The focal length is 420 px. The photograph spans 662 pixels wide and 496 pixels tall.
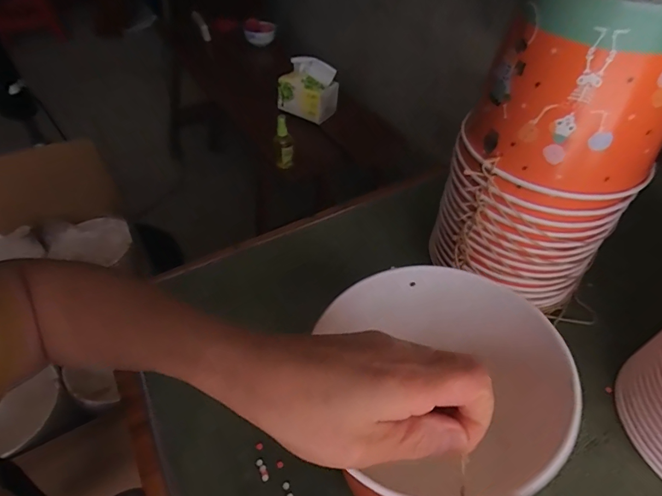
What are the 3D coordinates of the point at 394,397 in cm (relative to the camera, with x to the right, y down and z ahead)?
(2.9, 6.9, 19.5)

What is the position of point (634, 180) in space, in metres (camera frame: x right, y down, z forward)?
(0.245, -0.054, 0.341)

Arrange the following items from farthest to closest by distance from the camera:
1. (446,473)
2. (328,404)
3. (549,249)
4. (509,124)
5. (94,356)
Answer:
(549,249)
(509,124)
(94,356)
(446,473)
(328,404)

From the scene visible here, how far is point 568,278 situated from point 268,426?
35.3 cm

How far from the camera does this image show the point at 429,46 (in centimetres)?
118.0

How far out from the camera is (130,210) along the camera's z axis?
154.7cm

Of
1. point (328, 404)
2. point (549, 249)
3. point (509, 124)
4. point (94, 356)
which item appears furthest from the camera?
point (549, 249)

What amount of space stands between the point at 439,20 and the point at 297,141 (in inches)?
21.40

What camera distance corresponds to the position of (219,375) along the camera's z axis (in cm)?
21.6

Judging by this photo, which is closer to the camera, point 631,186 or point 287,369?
point 287,369

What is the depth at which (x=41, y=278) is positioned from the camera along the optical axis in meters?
0.290

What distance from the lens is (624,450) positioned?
0.365 metres

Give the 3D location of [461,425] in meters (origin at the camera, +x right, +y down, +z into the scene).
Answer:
(0.065, 0.089, 0.211)

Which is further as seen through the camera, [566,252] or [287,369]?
[566,252]

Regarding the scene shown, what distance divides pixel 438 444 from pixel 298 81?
0.996 m

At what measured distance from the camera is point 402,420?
0.670 ft

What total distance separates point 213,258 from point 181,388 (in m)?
0.177

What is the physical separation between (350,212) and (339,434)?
1.335 ft

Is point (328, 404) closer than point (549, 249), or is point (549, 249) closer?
point (328, 404)

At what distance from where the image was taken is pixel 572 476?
1.155ft

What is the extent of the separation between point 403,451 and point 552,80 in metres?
0.272

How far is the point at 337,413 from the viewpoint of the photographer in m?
0.193

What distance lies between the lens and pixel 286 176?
102.2 cm
